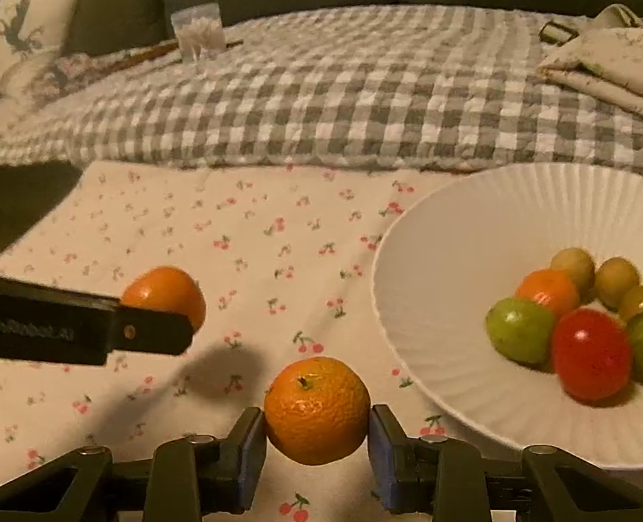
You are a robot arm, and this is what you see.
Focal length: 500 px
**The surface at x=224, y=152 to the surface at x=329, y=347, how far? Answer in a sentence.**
The 3D distance between the surface at x=224, y=152 and the surface at x=329, y=347 comes to 27.6 cm.

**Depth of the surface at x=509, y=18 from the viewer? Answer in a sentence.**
The surface at x=509, y=18 is at a depth of 65.6 cm.

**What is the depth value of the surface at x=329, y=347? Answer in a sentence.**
The depth of the surface at x=329, y=347 is 26.5 cm.

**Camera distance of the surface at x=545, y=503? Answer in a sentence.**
From where the picture was taken, the surface at x=545, y=503 is about 6.6 cm away.

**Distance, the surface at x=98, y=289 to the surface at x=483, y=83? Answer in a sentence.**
The surface at x=483, y=83 lies at a distance from the surface at x=98, y=289 of about 35.9 cm.

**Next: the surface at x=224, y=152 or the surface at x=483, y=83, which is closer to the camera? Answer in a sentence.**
The nearer to the camera, of the surface at x=224, y=152 and the surface at x=483, y=83, is the surface at x=483, y=83.

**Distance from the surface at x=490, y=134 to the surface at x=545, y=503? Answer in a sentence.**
The Euclidean distance from the surface at x=545, y=503 to the surface at x=490, y=134 measures 34.2 cm.

